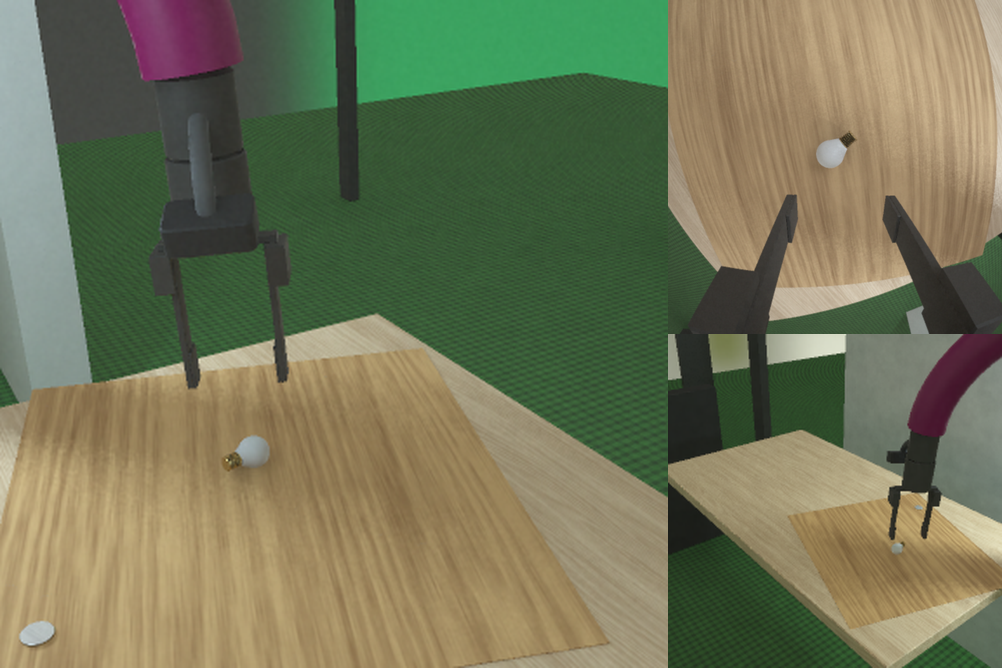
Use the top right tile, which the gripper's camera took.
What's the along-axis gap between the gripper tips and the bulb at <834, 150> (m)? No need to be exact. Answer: 0.04
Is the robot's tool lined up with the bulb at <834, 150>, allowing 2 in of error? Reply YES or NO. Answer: YES
